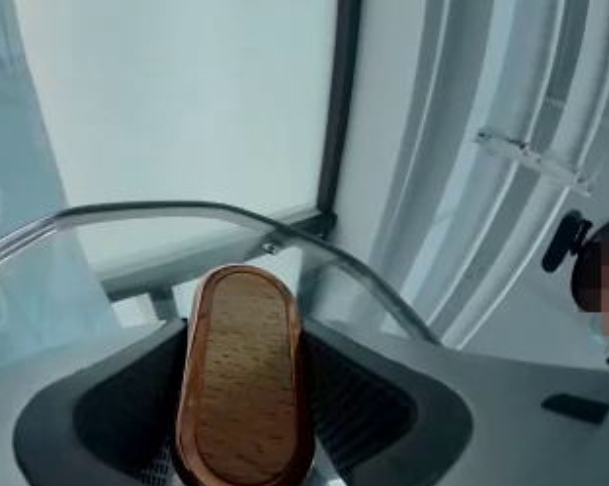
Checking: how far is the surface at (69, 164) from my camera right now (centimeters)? From where the picture was taken, the surface at (69, 164) is about 71.9 centimeters away.
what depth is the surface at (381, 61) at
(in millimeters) The surface at (381, 61) lies at roughly 959 millimeters from the camera.
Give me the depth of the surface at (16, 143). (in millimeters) The distance from the camera to the surface at (16, 143) is 265 millimeters.
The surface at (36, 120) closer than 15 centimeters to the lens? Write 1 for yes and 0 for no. 0
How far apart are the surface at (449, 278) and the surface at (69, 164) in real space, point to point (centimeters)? The surface at (69, 164) lies at a distance from the surface at (449, 278) of about 157.7 centimeters.
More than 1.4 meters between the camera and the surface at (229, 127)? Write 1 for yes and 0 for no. 0
